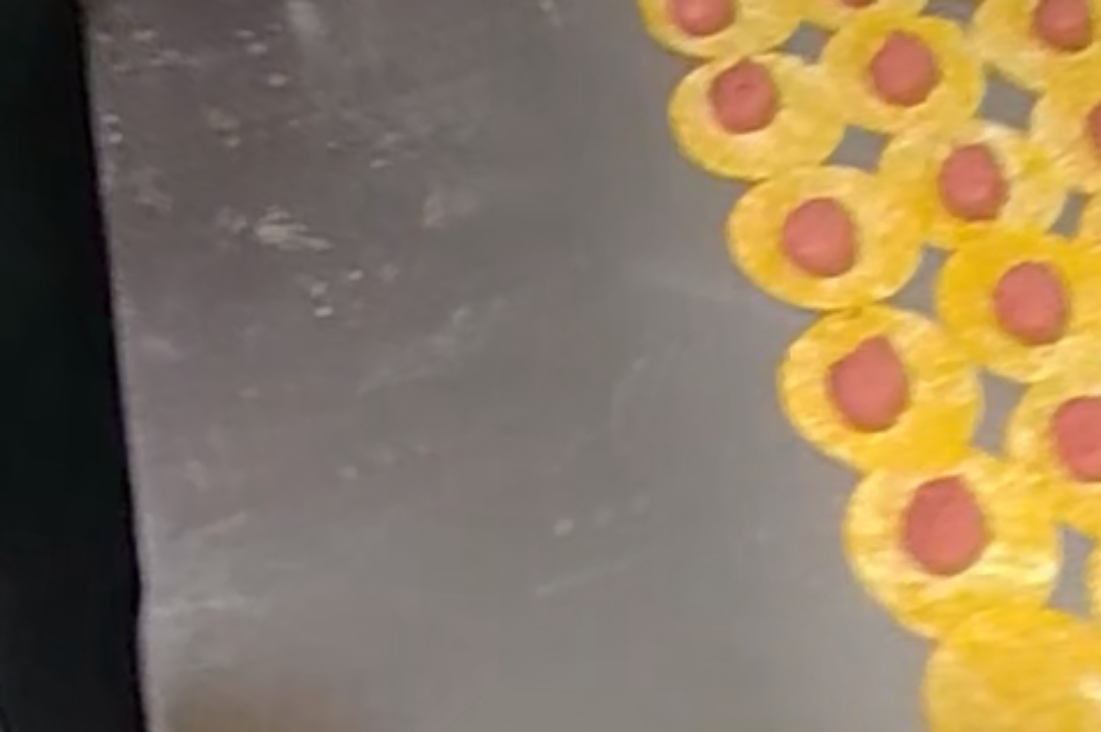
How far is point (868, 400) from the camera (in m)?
0.647
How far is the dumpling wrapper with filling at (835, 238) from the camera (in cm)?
69.7
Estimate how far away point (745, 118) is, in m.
0.736
